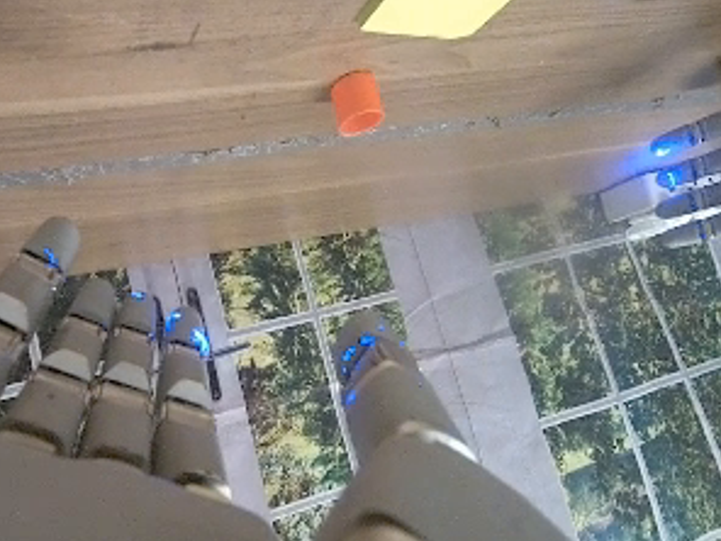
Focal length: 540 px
Distance between pixel [313, 198] and pixel [152, 215] please
(A) 16.2 cm (B) 9.3 cm
(A) 16.2 cm

Distance between pixel [286, 176] and pixel [298, 203] please
(A) 4.1 cm (B) 8.1 cm
(B) 8.1 cm

Distance between pixel [517, 166] and pixel [688, 98] please
(A) 3.2 cm (B) 14.2 cm (C) 1.5 cm (D) 6.8 cm
(B) 14.2 cm

